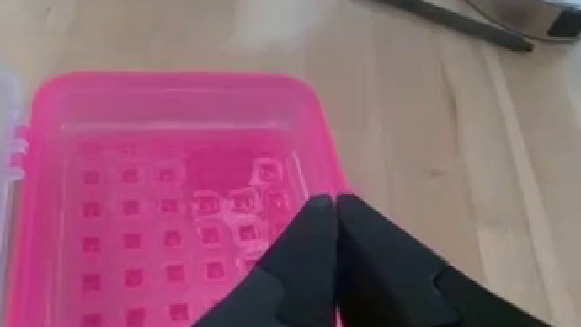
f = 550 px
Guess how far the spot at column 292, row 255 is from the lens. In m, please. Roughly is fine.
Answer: 0.08
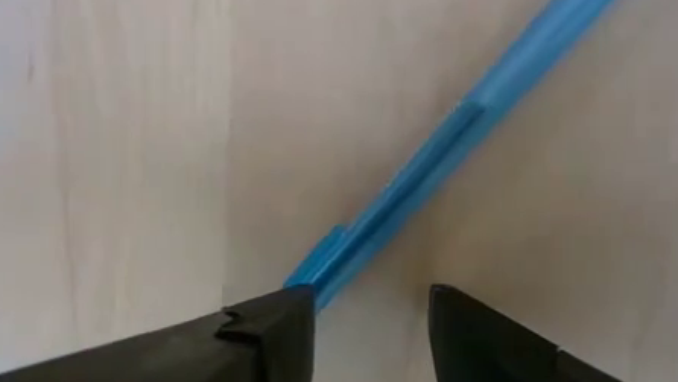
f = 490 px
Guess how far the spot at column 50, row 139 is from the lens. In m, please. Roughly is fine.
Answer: 0.12
